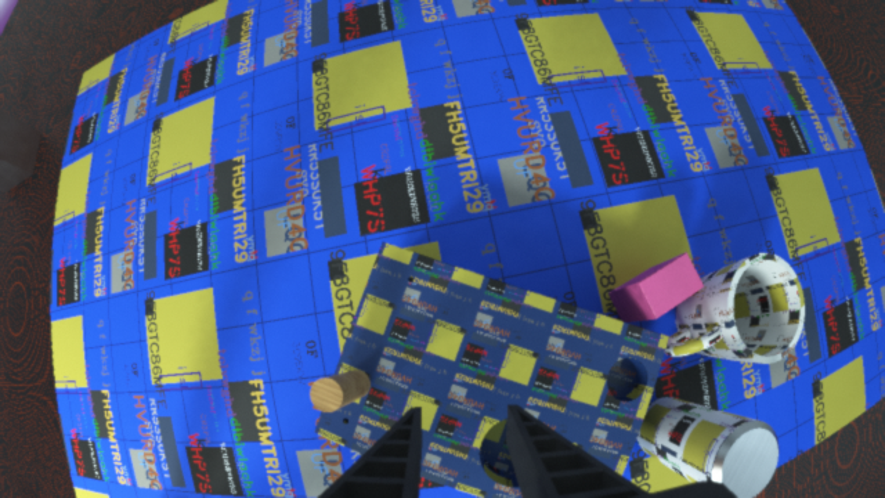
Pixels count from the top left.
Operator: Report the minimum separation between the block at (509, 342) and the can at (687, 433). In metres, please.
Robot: 0.023
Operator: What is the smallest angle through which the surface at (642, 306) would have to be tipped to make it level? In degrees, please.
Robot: 89
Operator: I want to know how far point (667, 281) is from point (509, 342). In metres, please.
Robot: 0.119
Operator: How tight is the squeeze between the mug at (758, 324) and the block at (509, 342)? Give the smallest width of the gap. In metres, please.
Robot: 0.008
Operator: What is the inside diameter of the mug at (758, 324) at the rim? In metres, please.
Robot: 0.069
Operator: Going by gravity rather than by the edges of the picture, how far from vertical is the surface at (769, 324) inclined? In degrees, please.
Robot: 3
